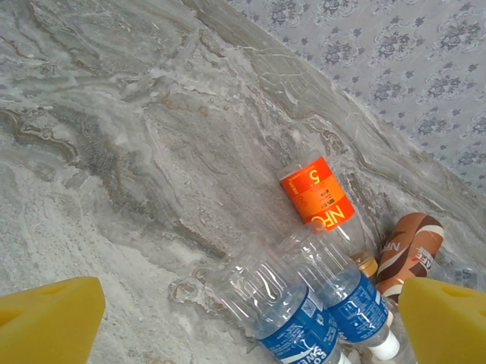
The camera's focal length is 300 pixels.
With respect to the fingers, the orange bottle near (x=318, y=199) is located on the right.
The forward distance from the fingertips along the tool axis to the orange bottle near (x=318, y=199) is 22.2 cm.
